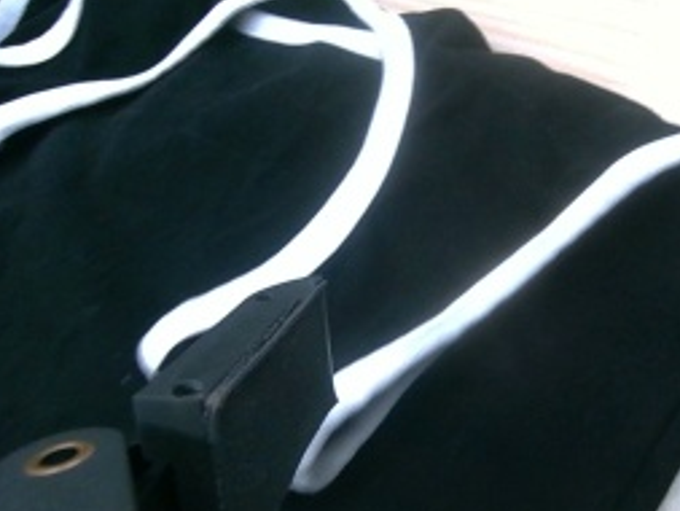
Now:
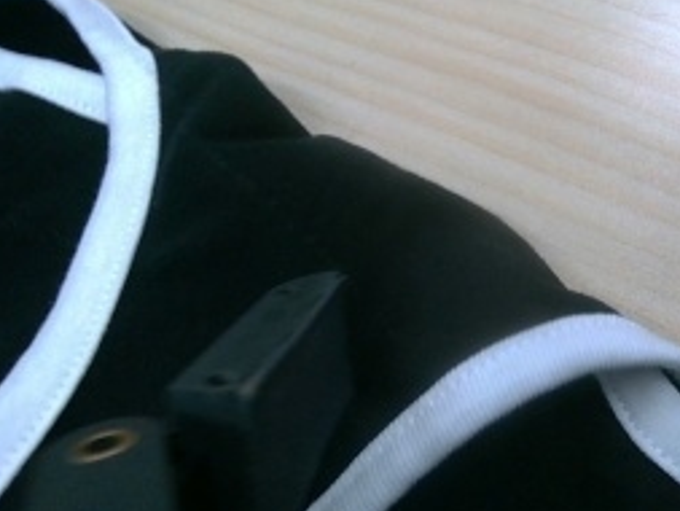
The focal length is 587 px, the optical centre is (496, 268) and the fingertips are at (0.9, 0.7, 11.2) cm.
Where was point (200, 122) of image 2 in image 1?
[433, 43]
